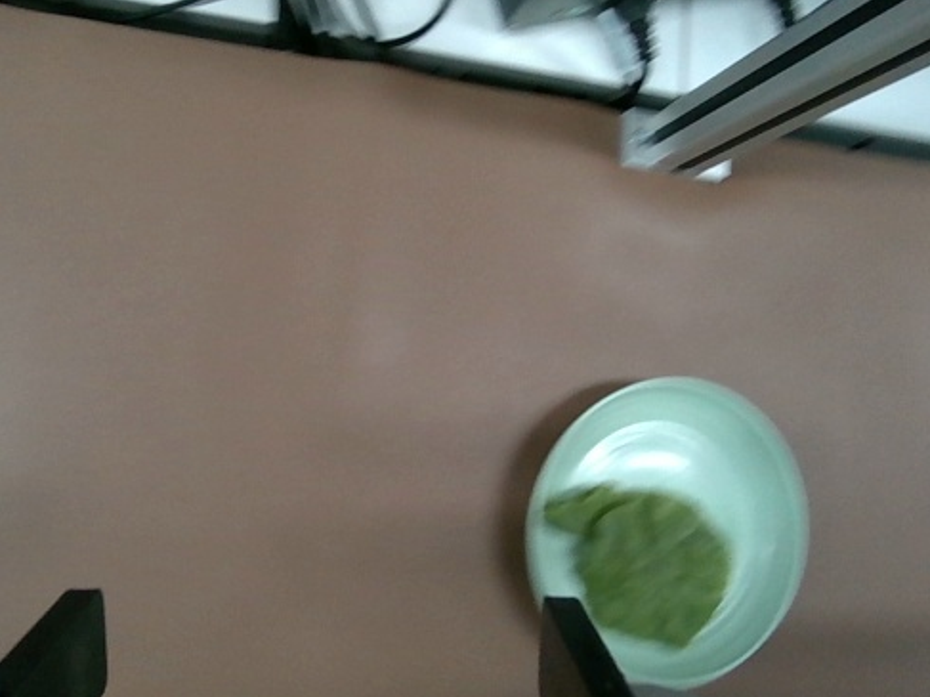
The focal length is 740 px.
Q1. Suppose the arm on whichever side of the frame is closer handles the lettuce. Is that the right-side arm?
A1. yes

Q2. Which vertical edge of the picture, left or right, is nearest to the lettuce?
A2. right

